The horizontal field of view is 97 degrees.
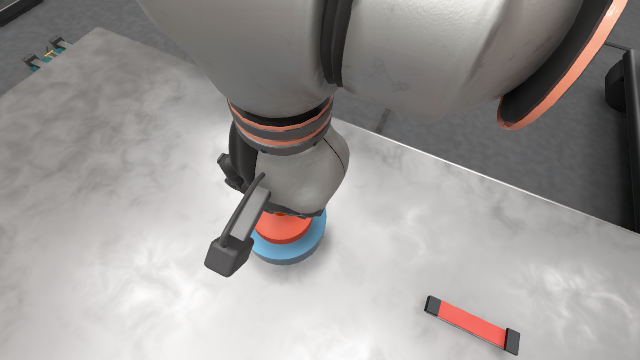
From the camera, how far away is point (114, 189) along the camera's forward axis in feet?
1.92

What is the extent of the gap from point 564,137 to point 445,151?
766 mm

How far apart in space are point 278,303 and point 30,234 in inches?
19.24

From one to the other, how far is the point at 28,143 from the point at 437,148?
1.67m

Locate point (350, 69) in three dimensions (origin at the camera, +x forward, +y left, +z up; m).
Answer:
(0.086, -0.009, 0.034)

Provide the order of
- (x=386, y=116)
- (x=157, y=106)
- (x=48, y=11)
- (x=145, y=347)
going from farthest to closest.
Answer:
1. (x=48, y=11)
2. (x=386, y=116)
3. (x=157, y=106)
4. (x=145, y=347)

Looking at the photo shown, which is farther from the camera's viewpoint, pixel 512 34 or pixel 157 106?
pixel 157 106

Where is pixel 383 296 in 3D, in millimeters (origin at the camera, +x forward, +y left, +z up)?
(509, -114, -208)

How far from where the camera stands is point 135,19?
2088 millimetres

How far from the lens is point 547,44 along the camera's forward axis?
0.08 m

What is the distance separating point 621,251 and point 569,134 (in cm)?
154.5

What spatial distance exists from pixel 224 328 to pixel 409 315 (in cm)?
31.7

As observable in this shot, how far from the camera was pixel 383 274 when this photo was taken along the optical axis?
0.53m

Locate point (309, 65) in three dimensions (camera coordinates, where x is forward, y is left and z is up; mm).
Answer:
(88, 3, 35)

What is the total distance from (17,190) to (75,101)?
24.1 centimetres

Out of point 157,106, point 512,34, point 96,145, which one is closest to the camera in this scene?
point 512,34

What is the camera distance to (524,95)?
0.10 m

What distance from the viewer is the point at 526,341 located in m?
0.48

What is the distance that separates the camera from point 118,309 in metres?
0.48

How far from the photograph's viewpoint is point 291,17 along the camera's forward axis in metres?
0.07

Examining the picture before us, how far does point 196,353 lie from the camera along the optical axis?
0.46 meters

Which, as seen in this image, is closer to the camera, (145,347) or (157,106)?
(145,347)

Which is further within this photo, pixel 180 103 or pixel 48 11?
pixel 48 11
